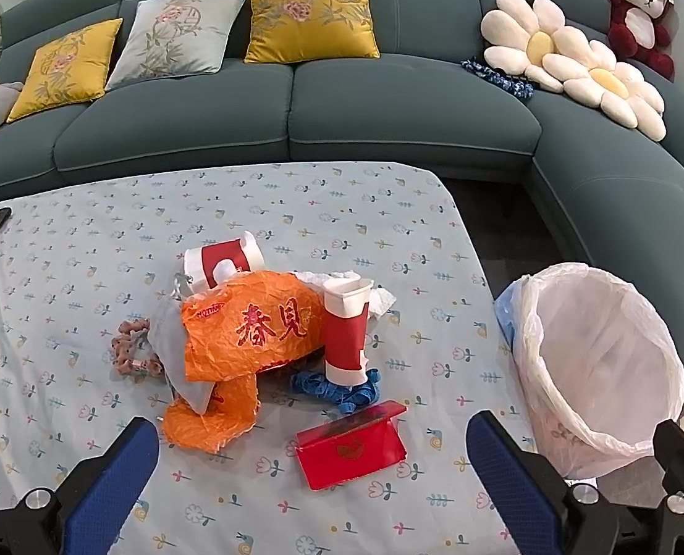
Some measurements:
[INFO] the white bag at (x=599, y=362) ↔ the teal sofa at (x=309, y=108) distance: 0.83 m
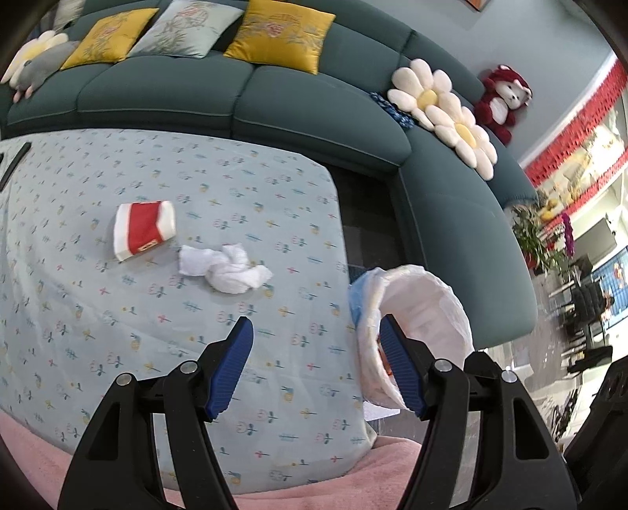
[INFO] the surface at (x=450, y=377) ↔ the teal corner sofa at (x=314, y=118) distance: 0.84 m
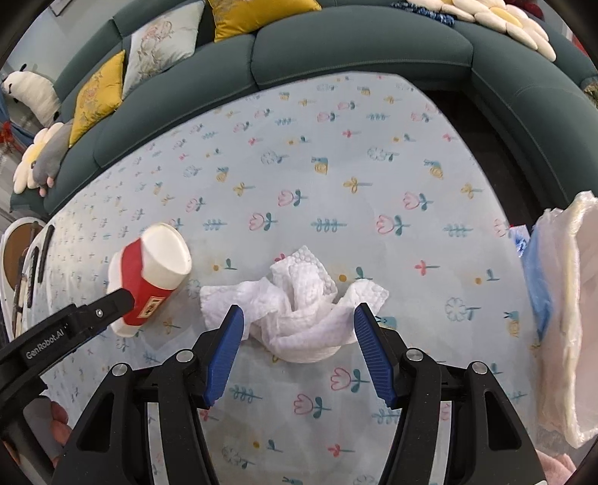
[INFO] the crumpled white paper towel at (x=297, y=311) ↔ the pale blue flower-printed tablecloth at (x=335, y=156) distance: 0.14 m
